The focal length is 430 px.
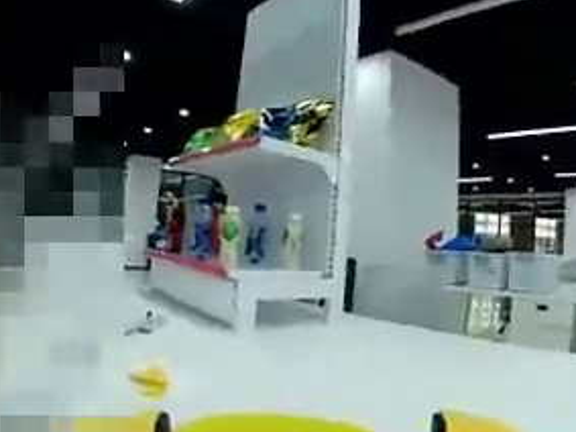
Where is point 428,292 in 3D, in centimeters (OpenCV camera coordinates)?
(97.8, 53.7, 286.0)

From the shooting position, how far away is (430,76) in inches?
134.97

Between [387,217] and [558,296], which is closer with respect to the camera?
[558,296]

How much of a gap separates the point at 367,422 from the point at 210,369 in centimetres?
33.6

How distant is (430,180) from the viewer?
3.265 metres

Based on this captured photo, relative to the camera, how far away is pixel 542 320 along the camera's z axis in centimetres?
209.3

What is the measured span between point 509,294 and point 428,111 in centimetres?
169.5

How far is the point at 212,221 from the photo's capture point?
4.525 feet

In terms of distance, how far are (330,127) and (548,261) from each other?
179.9cm

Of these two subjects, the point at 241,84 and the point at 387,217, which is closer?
the point at 241,84

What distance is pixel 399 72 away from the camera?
315.7 centimetres

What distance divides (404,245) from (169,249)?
187.6cm

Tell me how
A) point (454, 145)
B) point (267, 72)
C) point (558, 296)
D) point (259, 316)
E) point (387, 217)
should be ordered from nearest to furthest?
point (259, 316)
point (267, 72)
point (558, 296)
point (387, 217)
point (454, 145)

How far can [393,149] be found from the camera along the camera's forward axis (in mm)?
2999

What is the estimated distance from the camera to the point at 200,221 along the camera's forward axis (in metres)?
1.431

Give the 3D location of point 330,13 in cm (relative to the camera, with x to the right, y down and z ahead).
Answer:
(15.5, -75.0, 146.2)

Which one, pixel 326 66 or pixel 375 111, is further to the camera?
pixel 375 111

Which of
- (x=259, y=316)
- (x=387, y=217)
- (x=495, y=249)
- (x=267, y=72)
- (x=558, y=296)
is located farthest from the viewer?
(x=387, y=217)

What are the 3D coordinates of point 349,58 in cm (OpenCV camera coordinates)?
(20.8, -54.3, 139.8)

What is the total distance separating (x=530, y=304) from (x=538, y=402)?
186.8 centimetres

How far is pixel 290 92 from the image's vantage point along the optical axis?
161.3 centimetres

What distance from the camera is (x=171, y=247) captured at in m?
1.564

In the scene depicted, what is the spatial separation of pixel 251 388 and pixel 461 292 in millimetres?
2286
